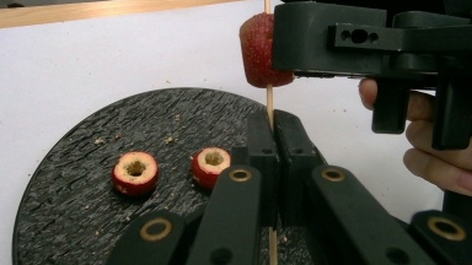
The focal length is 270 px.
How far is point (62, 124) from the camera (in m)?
0.221
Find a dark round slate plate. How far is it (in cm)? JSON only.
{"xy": [75, 155], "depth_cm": 18.3}
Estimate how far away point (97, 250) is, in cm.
14.9
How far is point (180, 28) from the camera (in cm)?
38.0
